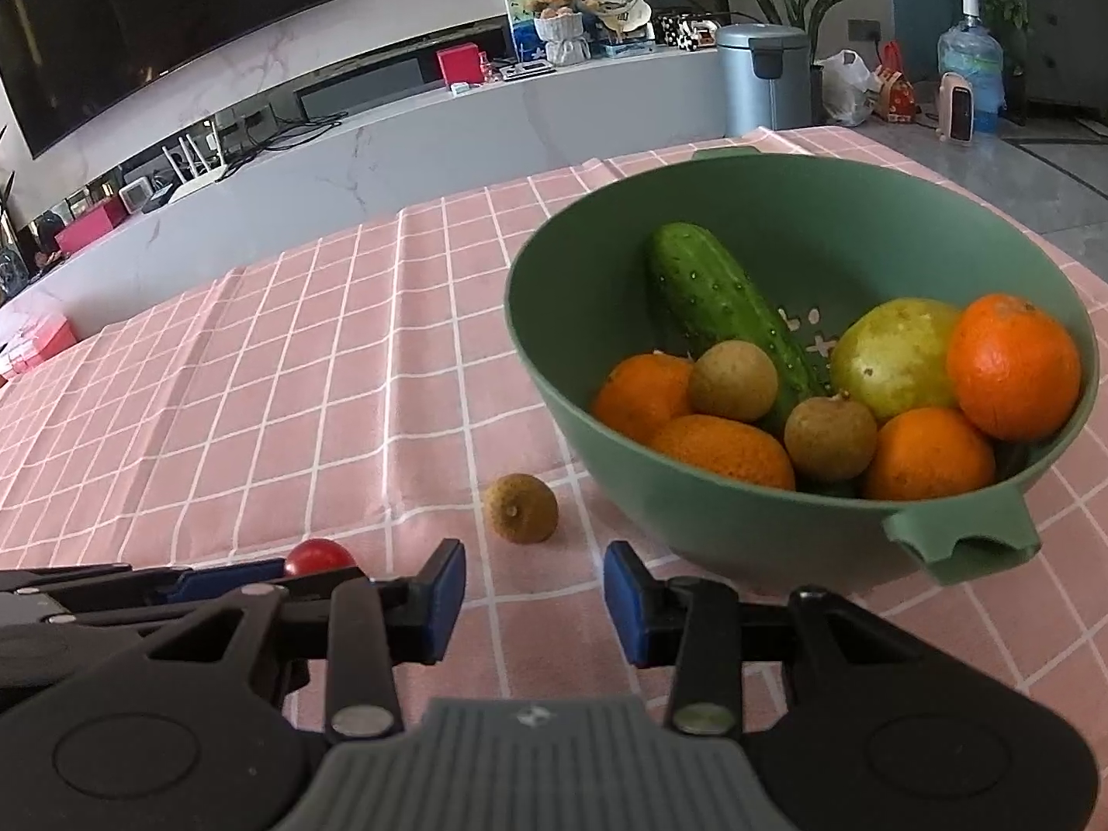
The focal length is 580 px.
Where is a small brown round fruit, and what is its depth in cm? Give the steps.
Position in the image: (521, 507)
Endpoints: (484, 508), (558, 508)
Apparent size = 558 − 484 = 74 px
Actual size ≈ 2.5 cm
Distance = focal length × actual size / apparent size = 580 × 2.5 / 74 = 19.6 cm
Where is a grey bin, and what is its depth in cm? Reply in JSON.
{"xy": [766, 65], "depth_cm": 111.3}
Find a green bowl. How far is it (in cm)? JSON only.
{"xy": [836, 237], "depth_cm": 22.4}
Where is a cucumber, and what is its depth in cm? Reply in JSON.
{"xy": [701, 282], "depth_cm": 20.0}
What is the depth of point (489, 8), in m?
1.408
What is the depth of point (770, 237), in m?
0.237
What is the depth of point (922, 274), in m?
0.199
